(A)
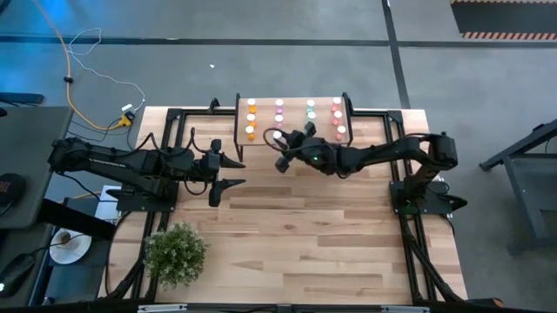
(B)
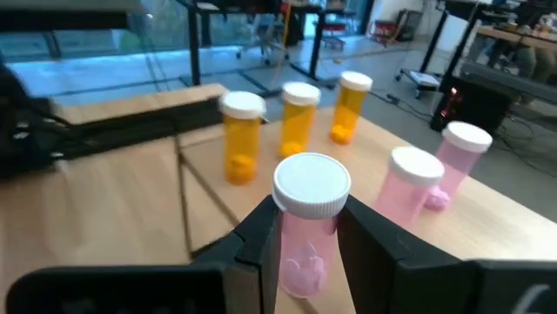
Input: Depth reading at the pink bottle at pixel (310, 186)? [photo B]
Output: 8.8cm
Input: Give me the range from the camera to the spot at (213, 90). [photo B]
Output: 66.3cm
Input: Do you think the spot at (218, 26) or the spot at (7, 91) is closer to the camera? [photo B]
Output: The spot at (7, 91)
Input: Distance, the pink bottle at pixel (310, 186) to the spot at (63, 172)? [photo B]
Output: 44.2cm
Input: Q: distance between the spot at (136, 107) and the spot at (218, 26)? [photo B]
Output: 331.8cm
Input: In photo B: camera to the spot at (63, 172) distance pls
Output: 39.3cm
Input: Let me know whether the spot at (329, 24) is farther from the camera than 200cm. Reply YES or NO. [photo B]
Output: YES
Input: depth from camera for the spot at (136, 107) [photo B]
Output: 55.7cm
